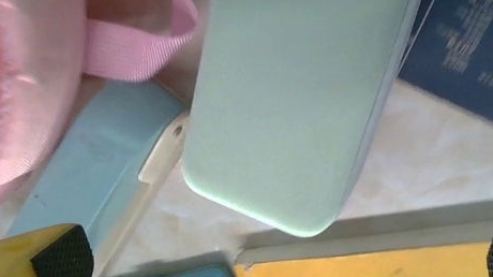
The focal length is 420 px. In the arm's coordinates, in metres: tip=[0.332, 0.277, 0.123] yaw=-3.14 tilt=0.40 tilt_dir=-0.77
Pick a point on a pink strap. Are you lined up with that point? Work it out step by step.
Pink strap: at (122, 53)
Where the gripper would land: (342, 150)
Error right in the picture ≈ -0.097 m
Error up in the picture ≈ 0.033 m
Picture right, in the arm's axes = (cos(yaw), sin(yaw)) = (cos(-3.14), sin(-3.14)) = (-1.000, -0.002)
Picture up, in the arm's axes = (-sin(yaw), cos(yaw)) = (0.002, -1.000)
Move = error right * picture right + error up * picture up = -0.097 * (-1.000, -0.002) + 0.033 * (0.002, -1.000) = (0.097, -0.033) m
New position = tip + move = (0.332, 0.277) + (0.097, -0.033) = (0.429, 0.244) m
Distance to move = sqrt(0.097^2 + (-0.033)^2) = 0.102 m
Lined up (within 0.02 m)? 0.102 >= 0.02, so no
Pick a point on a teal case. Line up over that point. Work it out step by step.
Teal case: at (294, 16)
Where the gripper would land: (342, 150)
Error right in the picture ≈ -0.019 m
Error up in the picture ≈ 0.049 m
Picture right, in the arm's axes = (cos(yaw), sin(yaw)) = (cos(-3.14), sin(-3.14)) = (-1.000, -0.002)
Picture up, in the arm's axes = (-sin(yaw), cos(yaw)) = (0.002, -1.000)
Move = error right * picture right + error up * picture up = -0.019 * (-1.000, -0.002) + 0.049 * (0.002, -1.000) = (0.019, -0.049) m
New position = tip + move = (0.332, 0.277) + (0.019, -0.049) = (0.351, 0.228) m
Distance to move = sqrt(0.019^2 + (-0.049)^2) = 0.053 m
Already lined up (within 0.02 m)? 0.053 >= 0.02, so no
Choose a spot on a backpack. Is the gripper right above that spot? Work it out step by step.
Backpack: at (23, 42)
Where the gripper would land: (342, 150)
Error right in the picture ≈ -0.107 m
Error up in the picture ≈ 0.040 m
Picture right, in the arm's axes = (cos(yaw), sin(yaw)) = (cos(-3.14), sin(-3.14)) = (-1.000, -0.002)
Picture up, in the arm's axes = (-sin(yaw), cos(yaw)) = (0.002, -1.000)
Move = error right * picture right + error up * picture up = -0.107 * (-1.000, -0.002) + 0.040 * (0.002, -1.000) = (0.107, -0.040) m
New position = tip + move = (0.332, 0.277) + (0.107, -0.040) = (0.439, 0.237) m
Distance to move = sqrt(0.107^2 + (-0.040)^2) = 0.114 m
Lined up (within 0.02 m)? 0.114 >= 0.02, so no
